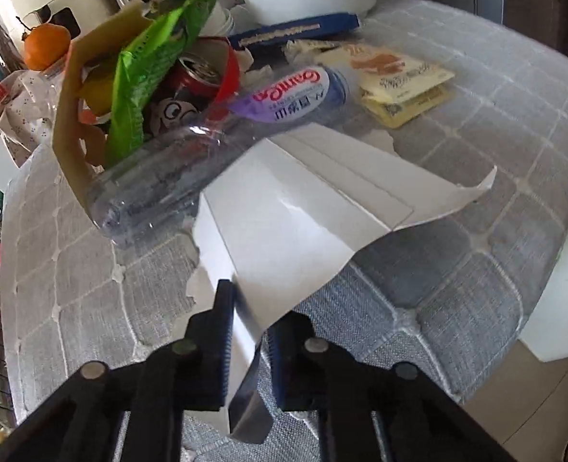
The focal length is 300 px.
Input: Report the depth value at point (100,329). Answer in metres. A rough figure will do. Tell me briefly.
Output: I'd say 0.17 m.
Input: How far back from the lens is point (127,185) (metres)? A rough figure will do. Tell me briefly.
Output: About 0.19 m.
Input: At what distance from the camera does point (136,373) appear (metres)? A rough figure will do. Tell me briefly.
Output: Looks like 0.07 m.
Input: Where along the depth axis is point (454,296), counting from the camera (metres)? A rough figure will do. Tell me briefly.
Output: Somewhere near 0.15 m.
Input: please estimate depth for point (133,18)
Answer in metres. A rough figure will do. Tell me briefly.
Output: 0.15 m from the camera.
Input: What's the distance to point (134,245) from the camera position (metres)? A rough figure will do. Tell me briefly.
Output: Depth: 0.21 m.
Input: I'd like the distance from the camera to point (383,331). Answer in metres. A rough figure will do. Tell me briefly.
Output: Maybe 0.14 m.
